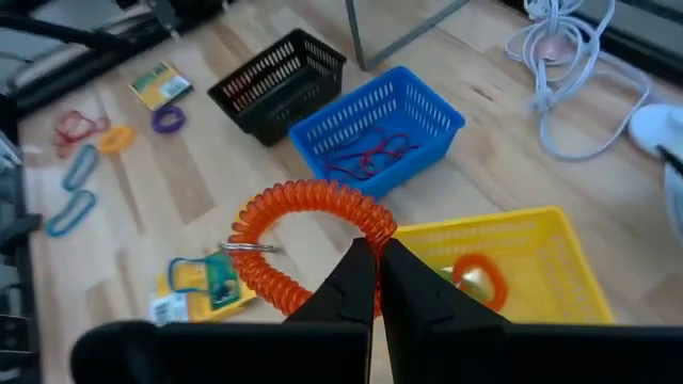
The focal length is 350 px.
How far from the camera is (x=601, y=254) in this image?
1.007 ft

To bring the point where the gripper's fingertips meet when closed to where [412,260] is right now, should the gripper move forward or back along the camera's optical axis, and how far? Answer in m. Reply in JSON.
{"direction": "back", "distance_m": 0.022}

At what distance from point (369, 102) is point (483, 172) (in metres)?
0.150

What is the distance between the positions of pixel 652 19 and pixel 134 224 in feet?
2.203

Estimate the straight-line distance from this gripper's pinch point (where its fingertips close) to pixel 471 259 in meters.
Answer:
0.234

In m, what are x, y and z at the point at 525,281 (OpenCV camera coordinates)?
(0.164, 0.078, 0.306)

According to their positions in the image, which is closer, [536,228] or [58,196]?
[536,228]

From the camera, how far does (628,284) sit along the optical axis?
0.955ft

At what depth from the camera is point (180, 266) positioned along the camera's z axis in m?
0.374

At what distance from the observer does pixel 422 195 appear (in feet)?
1.220

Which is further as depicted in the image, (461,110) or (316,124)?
(461,110)

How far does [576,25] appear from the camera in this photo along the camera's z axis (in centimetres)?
40.8

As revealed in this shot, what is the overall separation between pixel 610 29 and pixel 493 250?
32.2 centimetres

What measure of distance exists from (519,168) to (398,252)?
1.065 ft

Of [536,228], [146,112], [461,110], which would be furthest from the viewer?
[146,112]

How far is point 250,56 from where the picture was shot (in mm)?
559

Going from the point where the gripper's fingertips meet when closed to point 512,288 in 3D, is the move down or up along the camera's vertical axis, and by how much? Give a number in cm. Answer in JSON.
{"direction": "down", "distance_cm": 6.6}

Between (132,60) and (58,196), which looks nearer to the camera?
(58,196)

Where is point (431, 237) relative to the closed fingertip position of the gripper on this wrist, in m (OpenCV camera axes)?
(0.068, 0.020, 0.192)

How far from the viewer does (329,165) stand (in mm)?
411

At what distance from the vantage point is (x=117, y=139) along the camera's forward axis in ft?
1.683

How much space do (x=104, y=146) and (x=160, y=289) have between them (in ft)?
0.903

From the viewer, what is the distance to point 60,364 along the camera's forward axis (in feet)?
1.171

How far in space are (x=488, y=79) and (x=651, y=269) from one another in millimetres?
264

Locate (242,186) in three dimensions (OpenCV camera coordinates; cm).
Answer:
(-12.3, -0.9, 42.8)

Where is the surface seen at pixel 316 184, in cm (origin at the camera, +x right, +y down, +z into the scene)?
(-0.9, -0.3, 11.7)

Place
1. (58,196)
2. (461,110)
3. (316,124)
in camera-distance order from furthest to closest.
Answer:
(58,196), (461,110), (316,124)
